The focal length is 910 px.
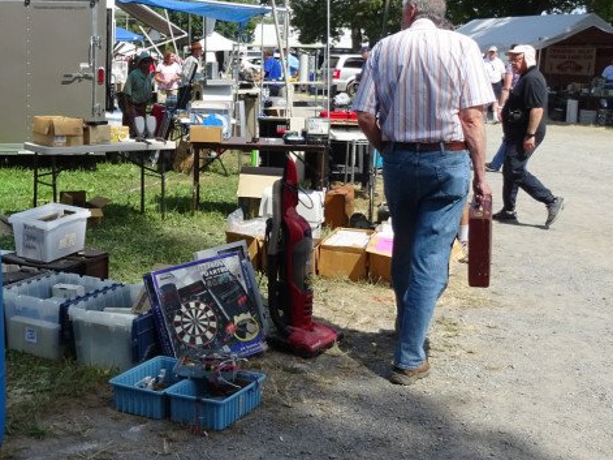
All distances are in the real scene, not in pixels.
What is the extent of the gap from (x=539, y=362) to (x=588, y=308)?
1.46 meters

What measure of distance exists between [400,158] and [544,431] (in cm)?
152

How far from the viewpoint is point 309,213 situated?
25.8 feet

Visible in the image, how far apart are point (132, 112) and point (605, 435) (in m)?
11.2

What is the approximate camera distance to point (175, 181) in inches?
472

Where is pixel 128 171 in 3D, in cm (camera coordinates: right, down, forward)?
(-255, -84, 1277)

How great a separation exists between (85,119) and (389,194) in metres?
8.57

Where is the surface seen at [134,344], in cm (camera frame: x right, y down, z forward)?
(-93, 62, 487)

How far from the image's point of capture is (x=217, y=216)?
951 centimetres

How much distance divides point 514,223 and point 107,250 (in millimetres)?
4732

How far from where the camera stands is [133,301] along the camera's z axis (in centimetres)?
554

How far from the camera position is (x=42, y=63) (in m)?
12.5

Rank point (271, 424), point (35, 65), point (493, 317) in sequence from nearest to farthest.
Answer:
point (271, 424), point (493, 317), point (35, 65)

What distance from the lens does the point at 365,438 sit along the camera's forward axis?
4.40 meters

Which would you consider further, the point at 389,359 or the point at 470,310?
the point at 470,310

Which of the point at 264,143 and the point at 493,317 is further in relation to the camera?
the point at 264,143

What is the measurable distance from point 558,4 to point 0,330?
3770 centimetres

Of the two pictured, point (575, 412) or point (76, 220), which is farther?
point (76, 220)

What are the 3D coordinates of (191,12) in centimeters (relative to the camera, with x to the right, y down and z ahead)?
(-207, -394, 1612)

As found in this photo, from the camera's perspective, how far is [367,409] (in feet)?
15.6

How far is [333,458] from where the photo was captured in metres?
4.14

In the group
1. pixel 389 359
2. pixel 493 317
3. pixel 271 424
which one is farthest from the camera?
pixel 493 317

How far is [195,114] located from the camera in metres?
14.0
